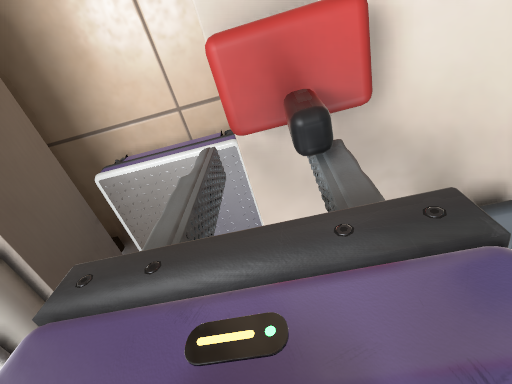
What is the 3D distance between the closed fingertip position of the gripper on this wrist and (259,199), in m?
0.078

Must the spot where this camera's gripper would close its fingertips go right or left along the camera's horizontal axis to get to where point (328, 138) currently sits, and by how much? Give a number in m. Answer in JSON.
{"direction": "right", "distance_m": 0.027}

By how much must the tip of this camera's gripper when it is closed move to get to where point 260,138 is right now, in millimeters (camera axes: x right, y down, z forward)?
(0, -17, 40)

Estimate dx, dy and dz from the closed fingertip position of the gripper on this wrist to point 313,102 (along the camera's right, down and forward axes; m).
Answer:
(0.021, -0.013, -0.061)

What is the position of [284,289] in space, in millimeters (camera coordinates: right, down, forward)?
(6, 20, 57)

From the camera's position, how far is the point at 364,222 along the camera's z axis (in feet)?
0.224

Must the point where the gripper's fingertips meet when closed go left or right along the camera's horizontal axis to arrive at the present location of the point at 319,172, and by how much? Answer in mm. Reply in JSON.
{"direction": "right", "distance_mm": 25}

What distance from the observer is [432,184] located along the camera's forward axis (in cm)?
24.5

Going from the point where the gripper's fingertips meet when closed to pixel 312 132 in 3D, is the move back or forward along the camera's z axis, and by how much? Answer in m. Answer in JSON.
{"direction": "back", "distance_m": 0.065}

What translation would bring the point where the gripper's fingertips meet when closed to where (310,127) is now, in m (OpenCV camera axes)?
(0.019, -0.001, -0.066)

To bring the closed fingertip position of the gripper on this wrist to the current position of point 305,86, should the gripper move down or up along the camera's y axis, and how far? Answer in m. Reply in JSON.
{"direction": "up", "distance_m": 0.034}

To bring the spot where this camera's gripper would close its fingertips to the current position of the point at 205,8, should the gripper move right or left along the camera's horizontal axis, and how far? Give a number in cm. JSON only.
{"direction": "left", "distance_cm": 3.6}

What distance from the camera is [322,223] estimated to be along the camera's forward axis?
72mm

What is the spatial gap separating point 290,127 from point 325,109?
16 mm

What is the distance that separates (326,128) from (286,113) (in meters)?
0.026

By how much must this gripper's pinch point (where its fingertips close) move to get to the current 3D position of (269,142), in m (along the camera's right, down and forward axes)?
(0.007, -0.014, 0.042)

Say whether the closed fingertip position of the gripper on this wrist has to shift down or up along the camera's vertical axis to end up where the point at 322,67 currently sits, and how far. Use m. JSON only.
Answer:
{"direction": "up", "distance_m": 0.043}

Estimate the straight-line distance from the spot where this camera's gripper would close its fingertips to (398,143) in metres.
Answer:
0.119

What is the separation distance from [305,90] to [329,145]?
0.126ft

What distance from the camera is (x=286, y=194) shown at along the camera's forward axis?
251 mm
